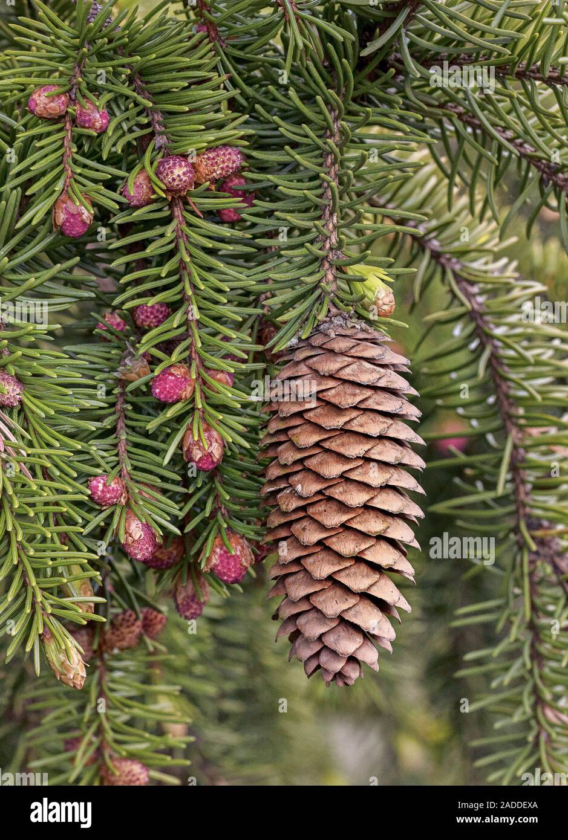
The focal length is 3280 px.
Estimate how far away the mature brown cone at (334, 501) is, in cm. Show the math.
Edges: (341, 315), (341, 687)
Real size ≈ 9.5 cm
Size in pixels = 687 - 315 = 372 px
Distance from the camera = focal length · real size / size in pixels = 3280 · 9.5 / 372 = 83.8 cm
